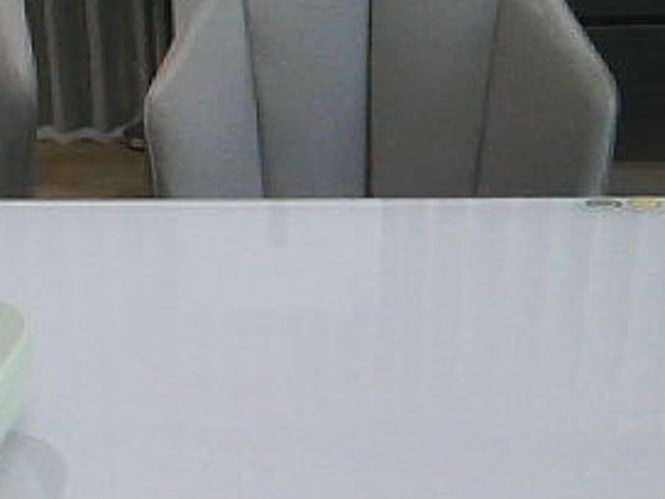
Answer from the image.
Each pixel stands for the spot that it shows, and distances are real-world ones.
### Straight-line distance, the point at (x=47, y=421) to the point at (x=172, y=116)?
726 mm

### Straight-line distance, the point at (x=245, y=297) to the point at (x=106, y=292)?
89 mm

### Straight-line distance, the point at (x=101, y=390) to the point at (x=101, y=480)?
96 mm

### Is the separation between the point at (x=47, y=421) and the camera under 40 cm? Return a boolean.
False

